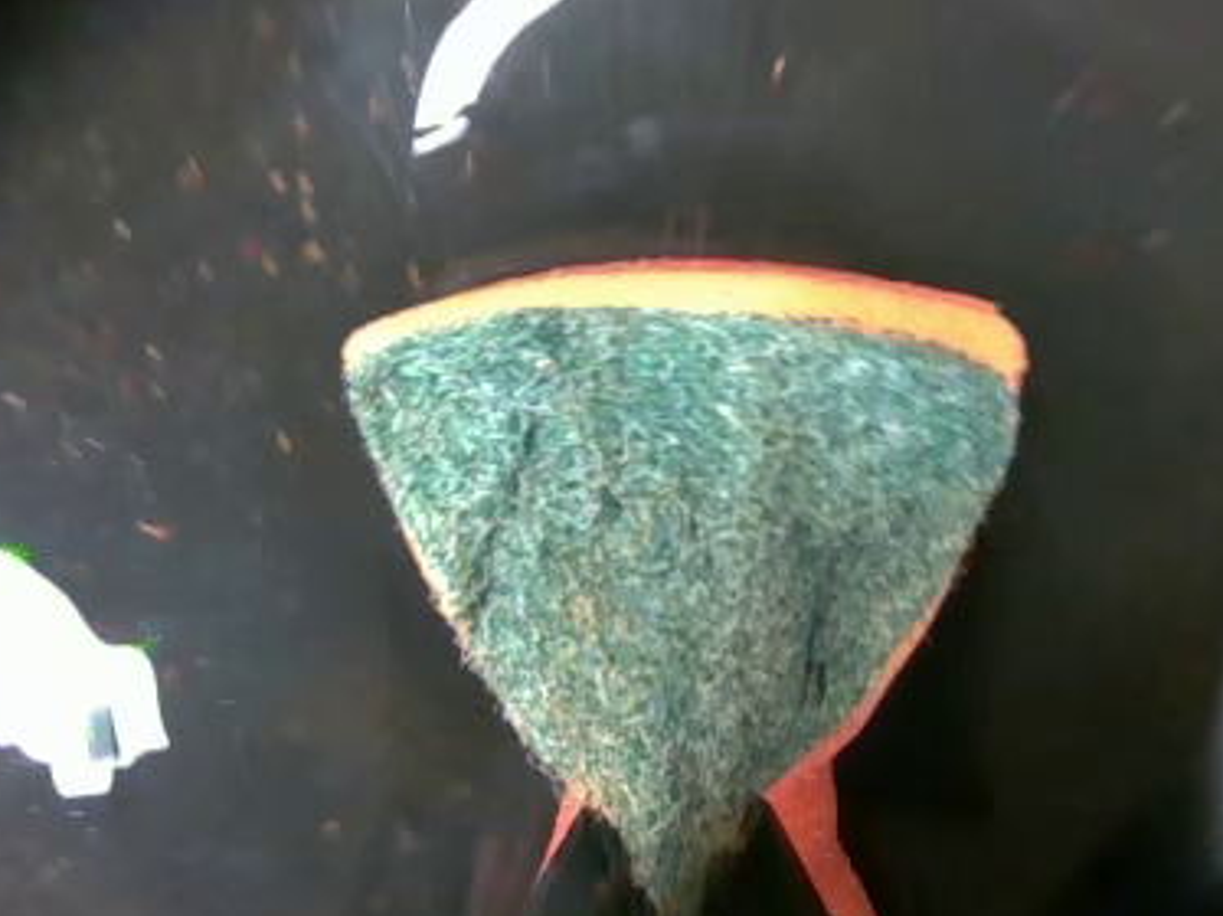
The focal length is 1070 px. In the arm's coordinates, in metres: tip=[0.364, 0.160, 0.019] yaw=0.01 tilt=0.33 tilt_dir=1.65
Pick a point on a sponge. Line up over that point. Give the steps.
Sponge: at (691, 443)
Spot straight below the gripper: (672, 856)
Error right in the picture: about 0.001 m
Error up in the picture: about 0.037 m
Picture right, in the arm's axes = (cos(yaw), sin(yaw)) = (cos(0.01), sin(0.01)) = (1.000, 0.010)
Picture up, in the arm's axes = (-sin(yaw), cos(yaw)) = (-0.010, 1.000)
Move = error right * picture right + error up * picture up = 0.001 * (1.000, 0.010) + 0.037 * (-0.010, 1.000) = (0.001, 0.037) m
Goal = tip + move = (0.364, 0.160) + (0.001, 0.037) = (0.365, 0.197) m
Length of the move = sqrt(0.001^2 + 0.037^2) = 0.037 m
Lined up before moving (within 0.02 m)? 0.037 >= 0.02, so no
